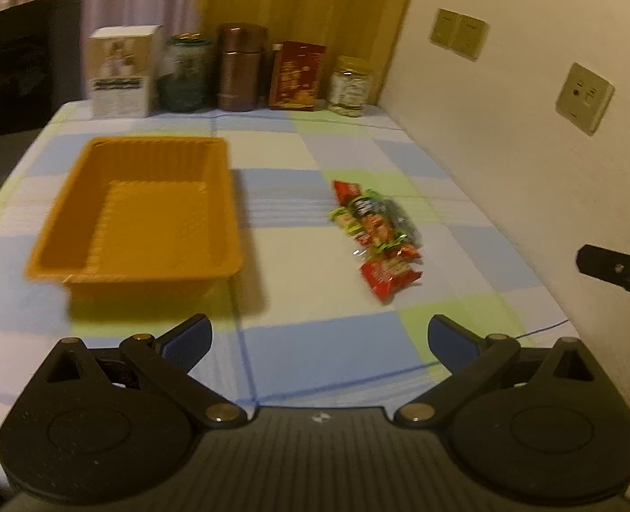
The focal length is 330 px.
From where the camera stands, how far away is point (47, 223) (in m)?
0.260

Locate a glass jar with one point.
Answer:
(185, 73)

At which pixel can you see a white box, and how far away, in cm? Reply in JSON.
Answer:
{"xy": [122, 71], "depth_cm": 49.2}

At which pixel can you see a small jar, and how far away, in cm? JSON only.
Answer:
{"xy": [352, 85], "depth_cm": 70.8}

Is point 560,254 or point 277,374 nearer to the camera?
point 277,374

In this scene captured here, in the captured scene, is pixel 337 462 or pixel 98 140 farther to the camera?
pixel 98 140

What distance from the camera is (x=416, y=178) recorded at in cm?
60.9

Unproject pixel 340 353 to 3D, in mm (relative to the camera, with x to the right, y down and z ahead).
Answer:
(25, 96, 316)

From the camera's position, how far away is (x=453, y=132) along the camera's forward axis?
62.3 centimetres

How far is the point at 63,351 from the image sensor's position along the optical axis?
0.239ft

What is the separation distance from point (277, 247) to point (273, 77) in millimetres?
458

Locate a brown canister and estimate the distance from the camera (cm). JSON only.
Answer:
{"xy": [241, 73], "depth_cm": 61.6}

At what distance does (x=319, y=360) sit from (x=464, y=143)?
1.747 ft

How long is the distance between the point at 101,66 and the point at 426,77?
713 mm

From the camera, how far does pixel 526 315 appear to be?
0.398 metres

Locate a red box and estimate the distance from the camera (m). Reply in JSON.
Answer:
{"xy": [297, 75], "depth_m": 0.659}

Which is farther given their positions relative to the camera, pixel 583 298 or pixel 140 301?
pixel 583 298

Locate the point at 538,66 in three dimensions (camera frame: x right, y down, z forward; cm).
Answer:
(37.4, -31.0, 39.1)

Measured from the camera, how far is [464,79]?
1.842ft

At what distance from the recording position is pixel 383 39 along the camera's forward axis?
728 millimetres

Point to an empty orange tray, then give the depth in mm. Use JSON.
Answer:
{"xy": [137, 213], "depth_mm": 392}

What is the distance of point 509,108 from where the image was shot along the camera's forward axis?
1.559 feet

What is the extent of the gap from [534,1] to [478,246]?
45.8 centimetres
